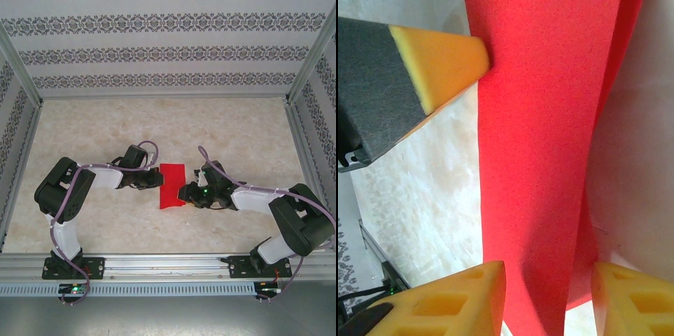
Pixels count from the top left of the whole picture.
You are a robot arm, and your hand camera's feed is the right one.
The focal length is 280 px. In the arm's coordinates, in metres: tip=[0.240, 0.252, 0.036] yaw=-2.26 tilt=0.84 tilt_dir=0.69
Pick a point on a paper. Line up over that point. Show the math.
Paper: pixel (540, 140)
Where the gripper would land: (576, 258)
Error right in the image ≈ -0.027 m
Error up in the image ≈ 0.040 m
Image right, in the arm's axes = (cos(yaw), sin(yaw)) = (cos(-2.26), sin(-2.26)) = (-0.636, -0.772)
Image up, in the arm's axes = (-sin(yaw), cos(yaw)) = (0.772, -0.636)
Move = error right × image right + error up × image up = -0.027 × (-0.636, -0.772) + 0.040 × (0.772, -0.636) = (0.048, -0.005) m
New position = tip + move = (0.240, 0.252) + (0.048, -0.005) = (0.288, 0.247) m
Distance to move = √(0.048² + (-0.005)²) = 0.048 m
Already lined up (within 0.02 m)? 0.048 ≥ 0.02, so no
